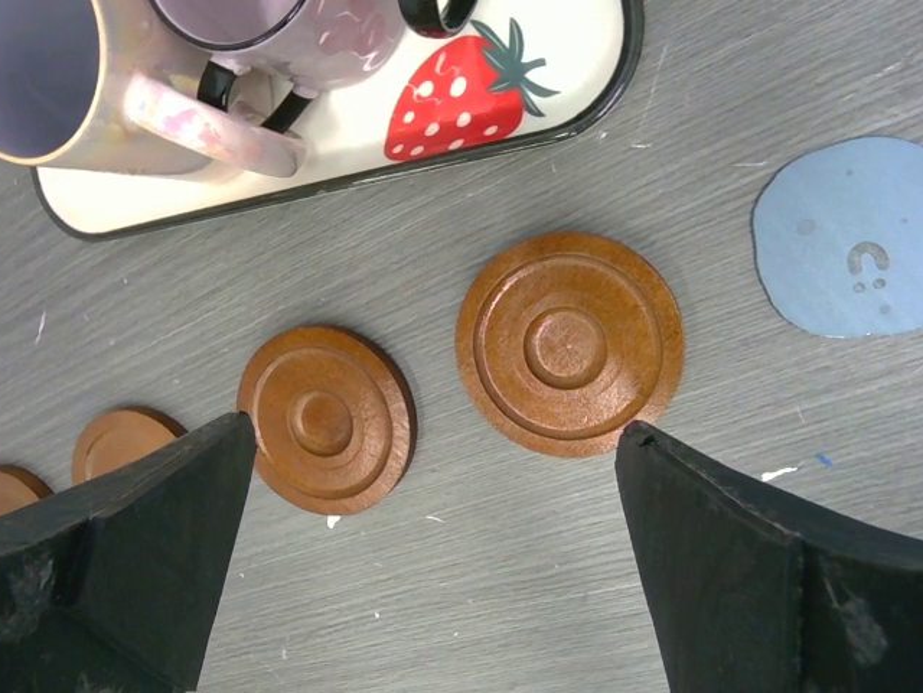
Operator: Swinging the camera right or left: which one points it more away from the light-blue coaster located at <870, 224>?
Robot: left
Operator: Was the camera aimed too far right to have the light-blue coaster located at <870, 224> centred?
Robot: no
